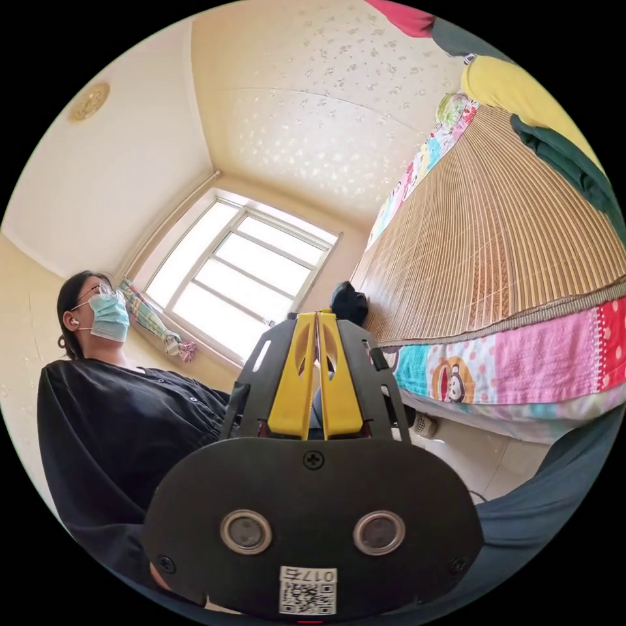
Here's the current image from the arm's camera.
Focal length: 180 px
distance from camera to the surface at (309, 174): 178 cm.
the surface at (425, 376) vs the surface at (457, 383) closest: The surface at (457, 383).
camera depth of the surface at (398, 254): 63 cm.
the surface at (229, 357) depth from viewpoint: 187 cm.
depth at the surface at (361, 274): 119 cm.
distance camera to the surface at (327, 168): 163 cm.
